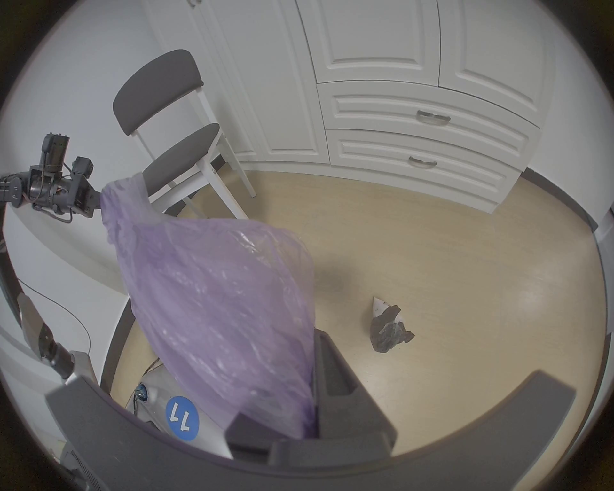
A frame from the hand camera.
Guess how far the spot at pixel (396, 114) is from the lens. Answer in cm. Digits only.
41.7
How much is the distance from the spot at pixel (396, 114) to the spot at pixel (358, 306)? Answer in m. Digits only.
0.637
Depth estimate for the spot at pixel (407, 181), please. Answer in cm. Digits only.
62.8
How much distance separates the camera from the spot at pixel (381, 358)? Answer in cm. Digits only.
38.1
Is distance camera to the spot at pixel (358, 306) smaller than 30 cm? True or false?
False.
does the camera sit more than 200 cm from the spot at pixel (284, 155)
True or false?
False.
